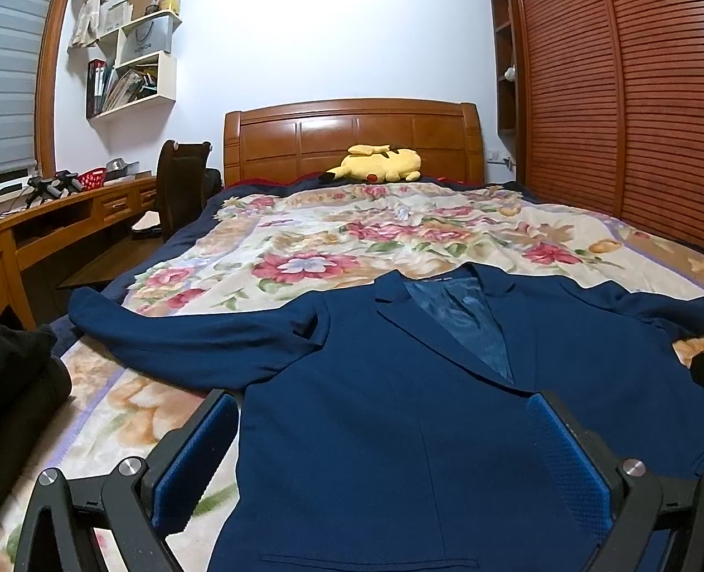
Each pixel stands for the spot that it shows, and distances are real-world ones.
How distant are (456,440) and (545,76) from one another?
1577 mm

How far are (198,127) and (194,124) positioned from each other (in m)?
0.031

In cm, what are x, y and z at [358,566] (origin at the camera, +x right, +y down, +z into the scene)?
(0.0, 14.6, 13.7)

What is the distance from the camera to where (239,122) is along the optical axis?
5.308 ft

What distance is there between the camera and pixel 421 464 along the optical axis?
0.209 m

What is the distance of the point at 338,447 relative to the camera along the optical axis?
230 millimetres

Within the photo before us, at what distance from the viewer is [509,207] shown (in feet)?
3.537

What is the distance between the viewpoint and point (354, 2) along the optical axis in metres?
1.453

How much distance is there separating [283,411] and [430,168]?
163.8 centimetres

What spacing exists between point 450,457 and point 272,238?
70.6 centimetres

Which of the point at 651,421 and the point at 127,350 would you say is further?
the point at 127,350

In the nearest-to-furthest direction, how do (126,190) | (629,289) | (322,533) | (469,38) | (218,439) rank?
(218,439)
(322,533)
(629,289)
(126,190)
(469,38)

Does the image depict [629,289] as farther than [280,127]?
No

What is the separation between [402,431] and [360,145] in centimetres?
152.6

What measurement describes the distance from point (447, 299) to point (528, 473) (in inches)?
11.68

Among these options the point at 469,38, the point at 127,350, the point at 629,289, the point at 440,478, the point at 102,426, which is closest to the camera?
the point at 440,478

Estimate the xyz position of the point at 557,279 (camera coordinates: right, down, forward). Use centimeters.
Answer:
(31.5, -1.2, 46.5)

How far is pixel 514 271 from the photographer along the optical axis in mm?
559

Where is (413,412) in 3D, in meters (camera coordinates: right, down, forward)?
(0.047, 0.099, 0.253)

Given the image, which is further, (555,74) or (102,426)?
(555,74)

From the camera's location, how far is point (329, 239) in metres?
0.826

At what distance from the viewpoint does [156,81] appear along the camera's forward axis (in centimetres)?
136.1

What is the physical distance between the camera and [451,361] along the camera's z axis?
32.8cm
